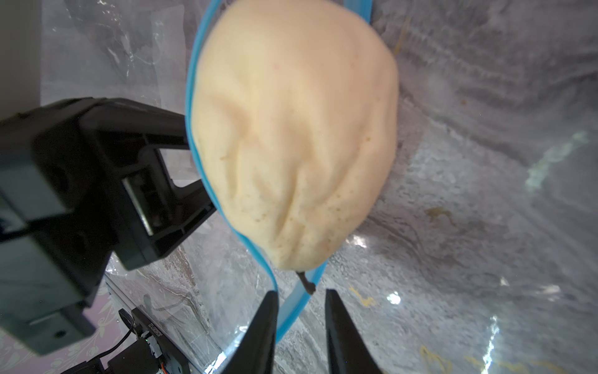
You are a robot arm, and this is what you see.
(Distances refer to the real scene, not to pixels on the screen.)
Euclidean the spot at x=285, y=362–the spot at x=57, y=280 ... 6.7 inches
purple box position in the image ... no purple box visible
pixel of the pale yellow pear ... x=291, y=145
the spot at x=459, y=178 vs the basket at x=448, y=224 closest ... not visible
estimated depth of the spot at x=343, y=361 ... 2.4 inches
